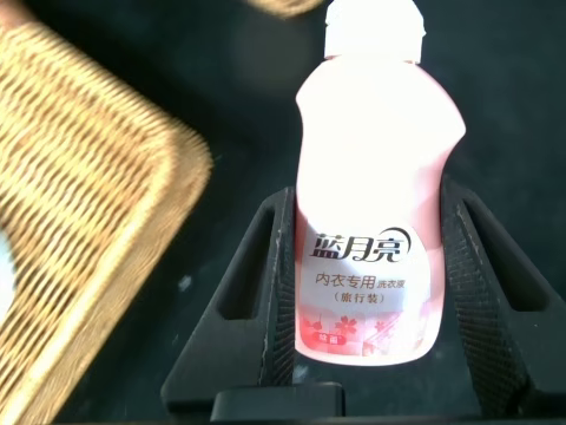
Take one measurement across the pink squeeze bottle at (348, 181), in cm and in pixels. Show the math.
True size ≈ 4.2 cm
Endpoints: (297, 181), (439, 183)
Size in the image = √((439 - 297)² + (183 - 181)²) = 142 px
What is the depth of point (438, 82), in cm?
25.6
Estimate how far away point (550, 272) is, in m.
0.265
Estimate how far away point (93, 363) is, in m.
0.243
